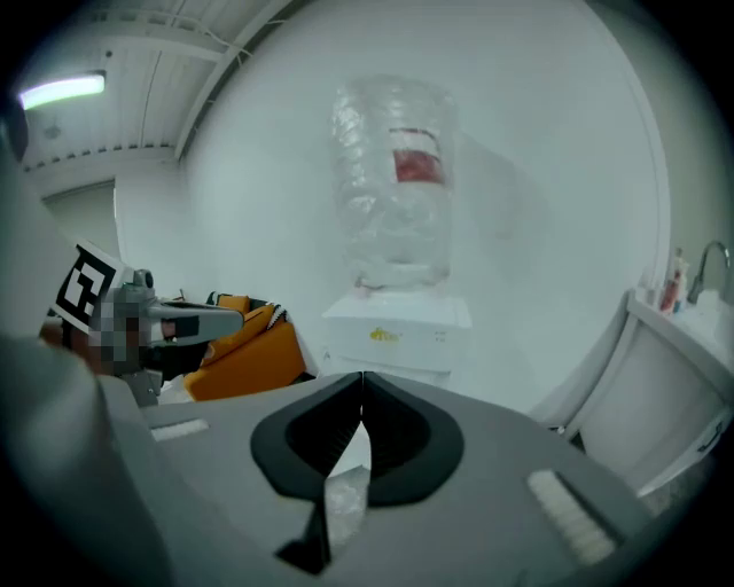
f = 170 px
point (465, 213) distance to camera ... 47.2 cm
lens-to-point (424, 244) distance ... 37.2 cm
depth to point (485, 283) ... 50.0 cm
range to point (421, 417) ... 6.0 cm
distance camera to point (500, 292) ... 48.6 cm
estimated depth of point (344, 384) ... 9.2 cm
